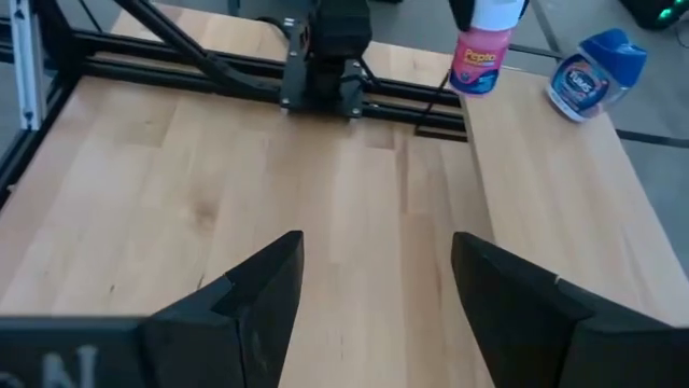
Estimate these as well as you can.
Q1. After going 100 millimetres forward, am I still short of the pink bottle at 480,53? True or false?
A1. True.

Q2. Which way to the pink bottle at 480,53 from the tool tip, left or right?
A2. right

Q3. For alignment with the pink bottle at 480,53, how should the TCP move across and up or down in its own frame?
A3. Right by 94 millimetres, then up by 63 millimetres.

